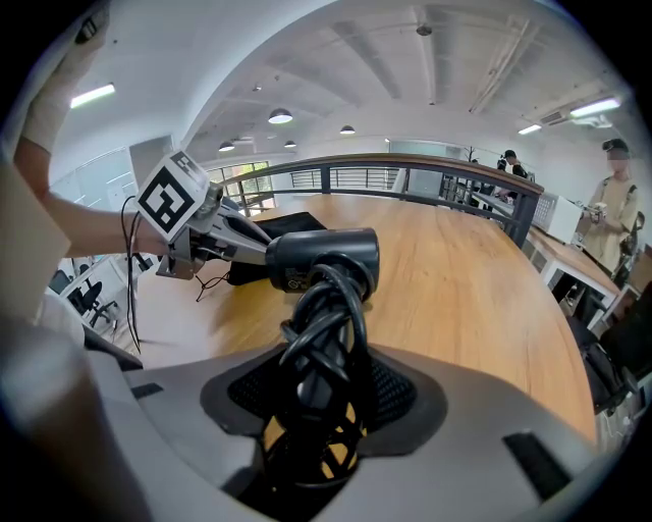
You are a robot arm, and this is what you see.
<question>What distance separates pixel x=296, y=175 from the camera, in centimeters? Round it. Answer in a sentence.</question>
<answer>Pixel x=296, y=175 has a depth from the camera of 671cm.</answer>
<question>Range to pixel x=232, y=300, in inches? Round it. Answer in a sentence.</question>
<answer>Along the camera's viewing axis, pixel x=232, y=300 is 9in out.</answer>
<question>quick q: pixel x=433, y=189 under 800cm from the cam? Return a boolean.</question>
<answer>True</answer>
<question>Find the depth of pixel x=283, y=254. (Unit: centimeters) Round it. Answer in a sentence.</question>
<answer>The camera sees pixel x=283, y=254 at a depth of 15cm.</answer>
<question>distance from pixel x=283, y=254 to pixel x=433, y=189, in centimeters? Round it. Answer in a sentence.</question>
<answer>Pixel x=283, y=254 and pixel x=433, y=189 sit about 736cm from each other.</answer>
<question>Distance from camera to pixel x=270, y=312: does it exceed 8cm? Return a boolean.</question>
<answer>True</answer>
